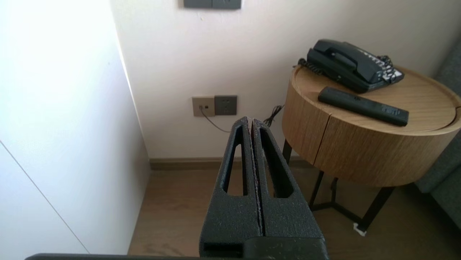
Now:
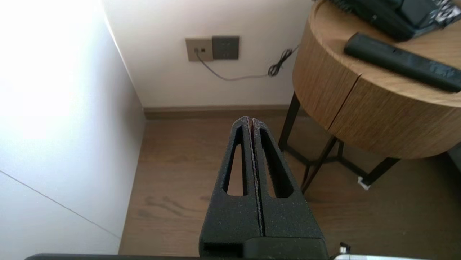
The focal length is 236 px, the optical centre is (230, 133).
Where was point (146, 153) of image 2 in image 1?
[148, 201]
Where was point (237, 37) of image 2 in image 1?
[236, 96]
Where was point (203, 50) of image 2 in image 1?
[206, 106]
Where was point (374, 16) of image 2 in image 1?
[339, 76]
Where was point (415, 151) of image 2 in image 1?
[387, 178]
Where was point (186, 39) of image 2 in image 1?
[193, 98]
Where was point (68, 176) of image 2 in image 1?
[84, 208]
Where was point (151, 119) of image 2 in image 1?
[156, 170]
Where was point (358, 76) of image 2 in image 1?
[329, 115]
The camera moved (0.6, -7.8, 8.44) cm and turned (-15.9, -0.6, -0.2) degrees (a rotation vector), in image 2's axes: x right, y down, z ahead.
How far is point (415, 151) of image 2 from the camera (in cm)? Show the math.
Match in image 1: (387, 178)
Lens distortion: small
Without the rotation = (387, 178) rotated by (15.9, 0.6, 0.2) degrees = (388, 113)
Parallax in y = 113 - 151 = -38 px
Pixels from centre = 113 - 133 = -20 px
Depth = (focal length * move down - pixels from centre * move ahead) / parallax = (236 * (-7.8) - (-20) * 8.44) / (-38) = (-1840.8 - (-168.8)) / (-38) = -1672 / (-38) = 44.0 cm
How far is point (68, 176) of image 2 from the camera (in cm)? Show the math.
Match in image 1: (84, 208)
Lens distortion: small
Without the rotation = (84, 208) rotated by (15.9, 0.6, 0.2) degrees = (94, 139)
Parallax in y = 139 - 176 = -37 px
Pixels from centre = 139 - 133 = 6 px
Depth = (focal length * move down - pixels from centre * move ahead) / parallax = (236 * (-7.8) - 6 * 8.44) / (-37) = (-1840.8 - 50.64) / (-37) = -1891.44 / (-37) = 51.1 cm
